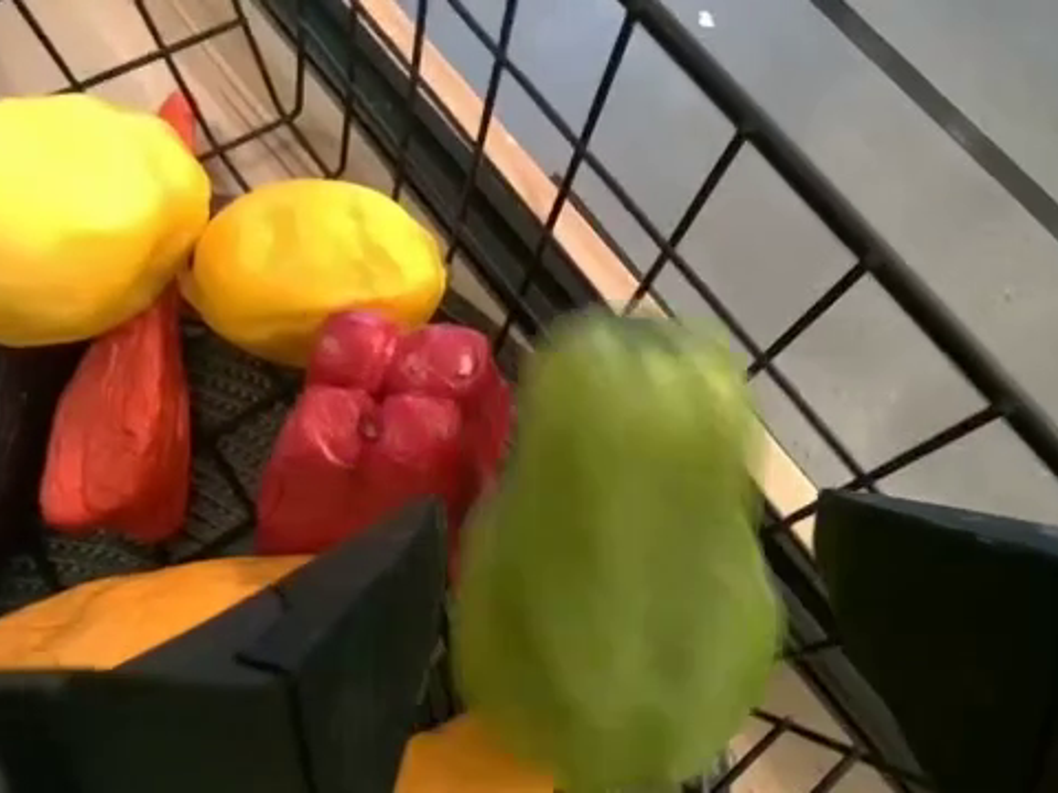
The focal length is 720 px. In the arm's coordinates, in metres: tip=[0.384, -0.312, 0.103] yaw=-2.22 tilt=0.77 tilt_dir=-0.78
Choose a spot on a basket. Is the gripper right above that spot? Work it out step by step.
Basket: at (355, 106)
Spot straight below the gripper: (635, 519)
Error right in the picture: about -0.074 m
Error up in the picture: about 0.161 m
Picture right, in the arm's axes = (cos(yaw), sin(yaw)) = (cos(-2.22), sin(-2.22)) = (-0.605, -0.797)
Picture up, in the arm's axes = (-sin(yaw), cos(yaw)) = (0.797, -0.605)
Move = error right * picture right + error up * picture up = -0.074 * (-0.605, -0.797) + 0.161 * (0.797, -0.605) = (0.173, -0.038) m
Goal = tip + move = (0.384, -0.312) + (0.173, -0.038) = (0.557, -0.350) m
Distance to move = sqrt(0.173^2 + (-0.038)^2) = 0.177 m
Lined up (within 0.02 m)? 0.177 >= 0.02, so no
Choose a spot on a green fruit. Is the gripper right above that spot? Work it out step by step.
Green fruit: at (620, 615)
Spot straight below the gripper: (635, 519)
Error right in the picture: about -0.004 m
Error up in the picture: about -0.015 m
Picture right, in the arm's axes = (cos(yaw), sin(yaw)) = (cos(-2.22), sin(-2.22)) = (-0.605, -0.797)
Picture up, in the arm's axes = (-sin(yaw), cos(yaw)) = (0.797, -0.605)
Move = error right * picture right + error up * picture up = -0.004 * (-0.605, -0.797) + (-0.015) * (0.797, -0.605) = (-0.010, 0.012) m
Goal = tip + move = (0.384, -0.312) + (-0.010, 0.012) = (0.374, -0.300) m
Distance to move = sqrt((-0.010)^2 + 0.012^2) = 0.016 m
Lined up (within 0.02 m)? 0.016 < 0.02, so yes
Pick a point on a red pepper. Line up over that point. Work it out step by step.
Red pepper: at (115, 485)
Spot straight below the gripper: (635, 519)
Error right in the picture: about -0.111 m
Error up in the picture: about 0.021 m
Picture right, in the arm's axes = (cos(yaw), sin(yaw)) = (cos(-2.22), sin(-2.22)) = (-0.605, -0.797)
Picture up, in the arm's axes = (-sin(yaw), cos(yaw)) = (0.797, -0.605)
Move = error right * picture right + error up * picture up = -0.111 * (-0.605, -0.797) + 0.021 * (0.797, -0.605) = (0.084, 0.076) m
Goal = tip + move = (0.384, -0.312) + (0.084, 0.076) = (0.468, -0.236) m
Distance to move = sqrt(0.084^2 + 0.076^2) = 0.113 m
Already lined up (within 0.02 m)? 0.113 >= 0.02, so no
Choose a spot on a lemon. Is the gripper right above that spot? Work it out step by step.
Lemon: at (316, 250)
Spot straight below the gripper: (635, 519)
Error right in the picture: about -0.068 m
Error up in the picture: about 0.079 m
Picture right, in the arm's axes = (cos(yaw), sin(yaw)) = (cos(-2.22), sin(-2.22)) = (-0.605, -0.797)
Picture up, in the arm's axes = (-sin(yaw), cos(yaw)) = (0.797, -0.605)
Move = error right * picture right + error up * picture up = -0.068 * (-0.605, -0.797) + 0.079 * (0.797, -0.605) = (0.104, 0.006) m
Goal = tip + move = (0.384, -0.312) + (0.104, 0.006) = (0.488, -0.306) m
Distance to move = sqrt(0.104^2 + 0.006^2) = 0.104 m
Lined up (within 0.02 m)? 0.104 >= 0.02, so no
